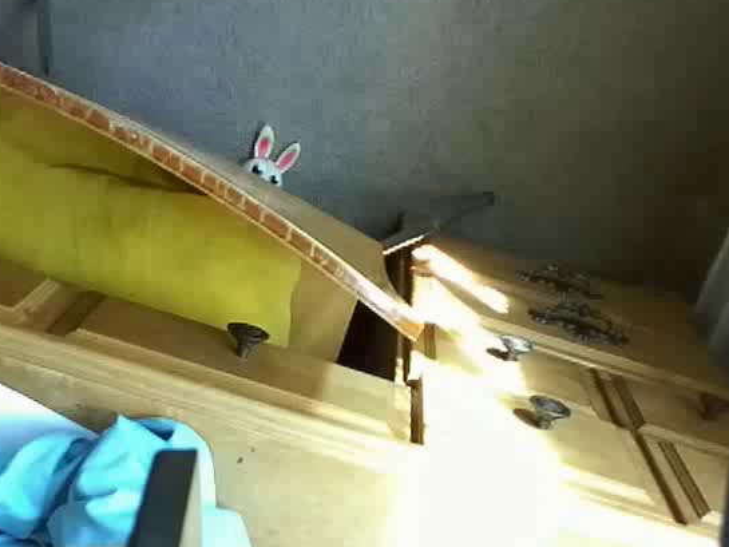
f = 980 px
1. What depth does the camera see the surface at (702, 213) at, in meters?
Roughly 1.488 meters.
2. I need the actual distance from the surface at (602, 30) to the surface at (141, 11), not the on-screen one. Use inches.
Best guess: 25.7 inches.
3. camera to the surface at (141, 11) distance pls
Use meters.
1.447 meters, roughly.
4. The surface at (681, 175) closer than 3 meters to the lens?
Yes
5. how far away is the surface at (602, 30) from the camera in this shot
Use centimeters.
It's 141.2 centimeters away.
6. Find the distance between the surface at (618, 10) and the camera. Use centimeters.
That's 140.2 centimeters.
